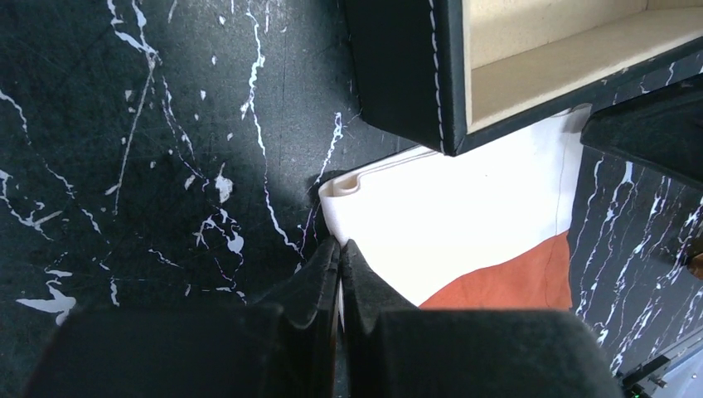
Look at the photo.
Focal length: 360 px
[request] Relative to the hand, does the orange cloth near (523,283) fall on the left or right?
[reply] Right.
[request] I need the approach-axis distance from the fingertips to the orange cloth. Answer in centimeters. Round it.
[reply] 2 cm.
